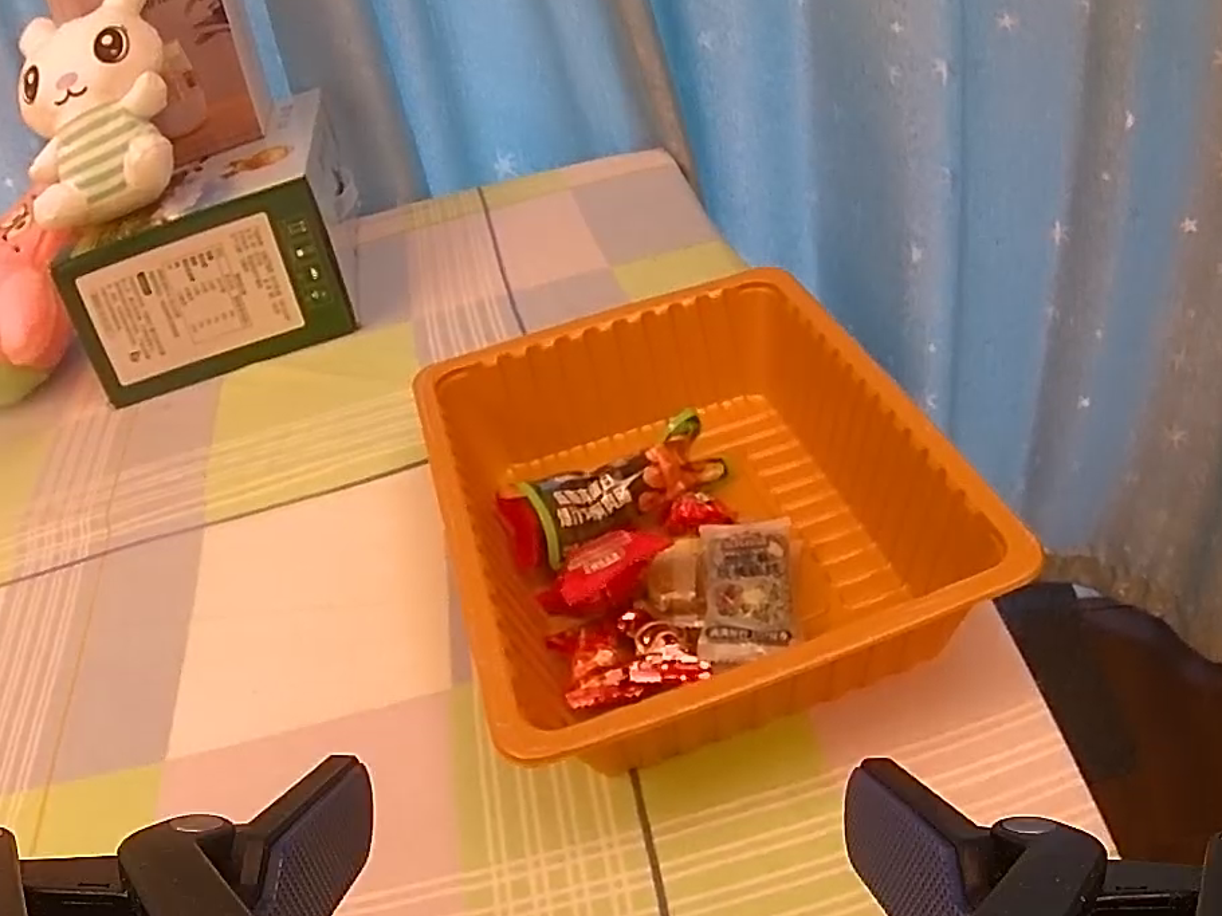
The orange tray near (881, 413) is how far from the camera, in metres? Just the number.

0.454

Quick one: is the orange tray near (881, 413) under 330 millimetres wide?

Yes

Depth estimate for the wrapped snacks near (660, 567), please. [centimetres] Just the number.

45.0

